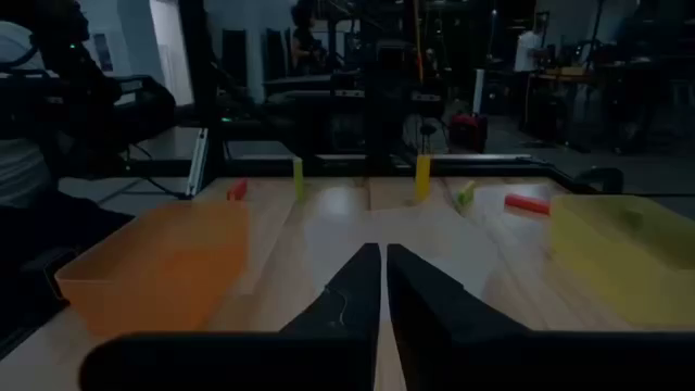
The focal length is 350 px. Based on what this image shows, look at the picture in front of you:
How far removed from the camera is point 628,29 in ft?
12.902

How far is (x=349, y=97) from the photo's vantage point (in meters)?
0.585

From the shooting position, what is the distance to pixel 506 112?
16.847 feet

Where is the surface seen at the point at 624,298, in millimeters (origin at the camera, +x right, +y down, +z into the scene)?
(270, 99, 343)

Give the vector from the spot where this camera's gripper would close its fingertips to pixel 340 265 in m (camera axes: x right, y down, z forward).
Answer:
(-0.023, 0.067, 0.333)

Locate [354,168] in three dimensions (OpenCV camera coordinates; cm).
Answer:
(1.0, -6.2, 77.2)

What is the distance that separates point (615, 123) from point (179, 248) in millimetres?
4986

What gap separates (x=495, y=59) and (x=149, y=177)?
518.7 cm

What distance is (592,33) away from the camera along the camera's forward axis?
4246 mm

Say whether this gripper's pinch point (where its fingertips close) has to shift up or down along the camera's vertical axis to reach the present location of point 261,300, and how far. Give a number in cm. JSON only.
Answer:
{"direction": "down", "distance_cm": 9.3}

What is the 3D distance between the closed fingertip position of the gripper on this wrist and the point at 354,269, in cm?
2.6

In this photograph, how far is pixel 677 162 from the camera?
11.875 ft

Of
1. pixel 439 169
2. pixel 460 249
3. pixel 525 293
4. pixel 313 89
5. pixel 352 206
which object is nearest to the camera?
pixel 525 293

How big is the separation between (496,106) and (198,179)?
17.076 ft

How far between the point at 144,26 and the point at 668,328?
234.36 inches

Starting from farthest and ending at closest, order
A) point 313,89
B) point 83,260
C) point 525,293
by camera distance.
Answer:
point 313,89, point 525,293, point 83,260

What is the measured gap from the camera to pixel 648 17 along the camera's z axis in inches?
150.61

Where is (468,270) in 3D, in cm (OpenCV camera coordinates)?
(14.3, 8.9, 42.6)

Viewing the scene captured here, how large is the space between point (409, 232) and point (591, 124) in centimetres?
478.1

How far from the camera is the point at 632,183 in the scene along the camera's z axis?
3.083 metres

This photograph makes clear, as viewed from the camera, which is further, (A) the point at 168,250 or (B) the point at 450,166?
(B) the point at 450,166

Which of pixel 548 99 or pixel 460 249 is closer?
pixel 460 249

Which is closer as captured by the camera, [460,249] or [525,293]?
[525,293]

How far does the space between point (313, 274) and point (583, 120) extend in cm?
495.1

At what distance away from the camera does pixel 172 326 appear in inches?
12.65

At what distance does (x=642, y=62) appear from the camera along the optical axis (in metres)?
3.773

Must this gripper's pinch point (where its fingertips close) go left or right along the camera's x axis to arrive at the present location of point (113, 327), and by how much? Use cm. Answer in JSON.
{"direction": "left", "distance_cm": 22.9}
